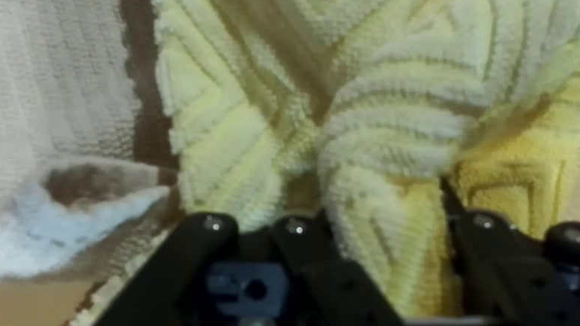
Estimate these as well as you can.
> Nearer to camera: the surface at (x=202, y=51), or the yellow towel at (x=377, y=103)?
the yellow towel at (x=377, y=103)
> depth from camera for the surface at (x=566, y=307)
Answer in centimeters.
8.9 centimeters
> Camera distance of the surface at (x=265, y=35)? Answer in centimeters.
15.3 centimeters
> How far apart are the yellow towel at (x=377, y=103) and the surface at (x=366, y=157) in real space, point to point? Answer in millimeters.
14 millimeters
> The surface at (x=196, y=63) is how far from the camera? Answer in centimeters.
15.5 centimeters
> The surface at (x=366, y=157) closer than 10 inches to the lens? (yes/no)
yes
